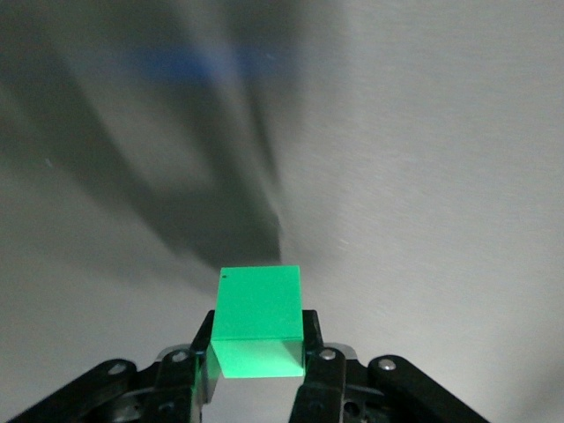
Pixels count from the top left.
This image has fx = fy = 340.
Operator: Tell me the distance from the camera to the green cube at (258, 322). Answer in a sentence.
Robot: The distance between the lens and the green cube at (258, 322) is 0.128 m.
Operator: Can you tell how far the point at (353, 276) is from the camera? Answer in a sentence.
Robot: The distance from the camera to the point at (353, 276) is 0.190 m.
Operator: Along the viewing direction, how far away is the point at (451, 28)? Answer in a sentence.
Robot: The point at (451, 28) lies at roughly 0.104 m from the camera.
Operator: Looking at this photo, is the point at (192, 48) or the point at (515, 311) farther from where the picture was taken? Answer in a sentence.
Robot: Of the pair the point at (192, 48) and the point at (515, 311), the one farther out is the point at (515, 311).
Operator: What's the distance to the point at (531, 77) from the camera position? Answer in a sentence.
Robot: From the lens, the point at (531, 77) is about 0.118 m away.
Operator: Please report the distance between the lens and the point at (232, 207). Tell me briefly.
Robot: The camera depth at the point at (232, 207) is 0.148 m.
